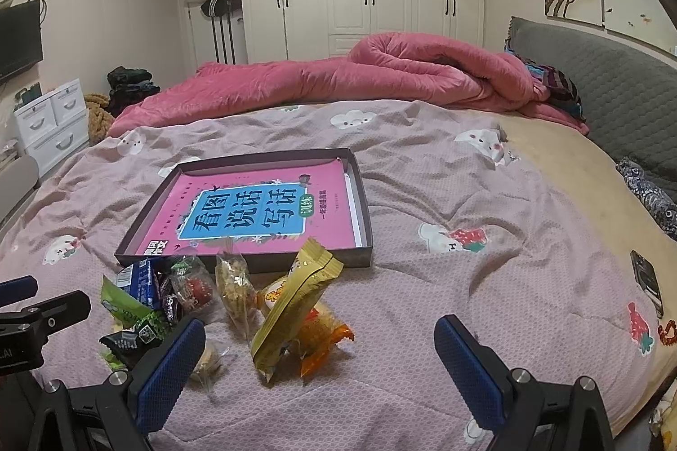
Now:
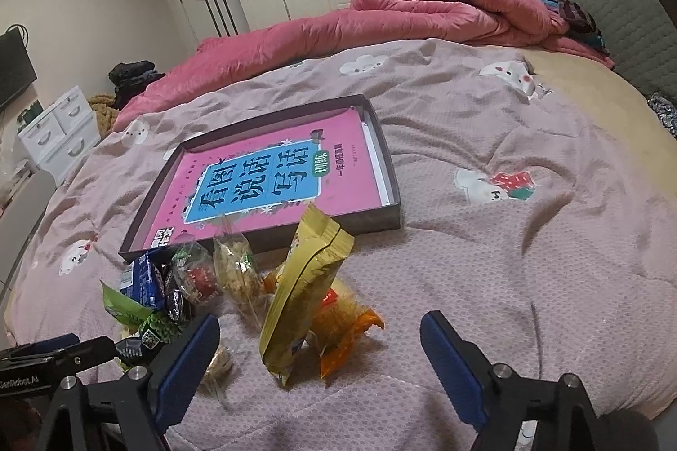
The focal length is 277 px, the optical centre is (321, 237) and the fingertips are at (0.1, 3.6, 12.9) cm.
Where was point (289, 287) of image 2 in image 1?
[289, 296]
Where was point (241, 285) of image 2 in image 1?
[238, 296]
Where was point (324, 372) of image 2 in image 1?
[304, 371]
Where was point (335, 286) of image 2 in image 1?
[317, 305]
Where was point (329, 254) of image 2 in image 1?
[323, 274]
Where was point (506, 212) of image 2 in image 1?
[459, 261]
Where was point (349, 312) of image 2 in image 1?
[328, 325]
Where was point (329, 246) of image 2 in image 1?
[323, 269]
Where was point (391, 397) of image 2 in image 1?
[357, 396]
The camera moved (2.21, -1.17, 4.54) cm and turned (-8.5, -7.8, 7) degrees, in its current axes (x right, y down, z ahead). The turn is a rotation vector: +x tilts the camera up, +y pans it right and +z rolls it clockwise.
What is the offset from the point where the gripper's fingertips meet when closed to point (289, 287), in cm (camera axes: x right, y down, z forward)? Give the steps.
Match in image 1: (289, 296)
Lens distortion: small
Corrected for the turn = (289, 296) rotated by (8.5, 7.8, -7) degrees = (332, 255)
Shift in x = 332 - 289 = 43 px
Pixels from centre = 332 - 321 = 11 px
Depth = (focal length · move right - pixels from centre · move ahead) / shift = (277 · 2.21 - 11 · 4.54) / 43 = (612.17 - 49.94) / 43 = 562.23 / 43 = 13.1 cm
Right of the camera = (x - centre x) · depth / focal length = (289 - 321) · 13.1 / 277 = -1.5 cm
Down from the camera = (y - centre y) · depth / focal length = (287 - 237) · 13.1 / 277 = 2.4 cm
From the fingertips = (right, down, depth) - fingertips = (-1.5, 2.4, 13.1) - (0.1, 3.6, 12.9) = (-1.6, -1.2, 0.2) cm
Would the fingertips close on that exact spot? maybe
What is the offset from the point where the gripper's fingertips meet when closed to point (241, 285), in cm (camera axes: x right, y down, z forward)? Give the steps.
Match in image 1: (238, 296)
Lens distortion: small
Corrected for the turn = (238, 296) rotated by (8.5, 7.8, -7) degrees = (284, 260)
Shift in x = 284 - 241 = 43 px
Pixels from centre = 284 - 321 = -37 px
Depth = (focal length · move right - pixels from centre · move ahead) / shift = (277 · 2.21 - (-37) · 4.54) / 43 = (612.17 - (-167.98)) / 43 = 780.15 / 43 = 18.1 cm
Right of the camera ≈ -5.4 cm
Down from the camera ≈ 3.2 cm
From the fingertips = (right, down, depth) - fingertips = (-5.4, 3.2, 18.1) - (0.1, 3.6, 12.9) = (-5.5, -0.4, 5.2) cm
Would the fingertips close on that exact spot? no
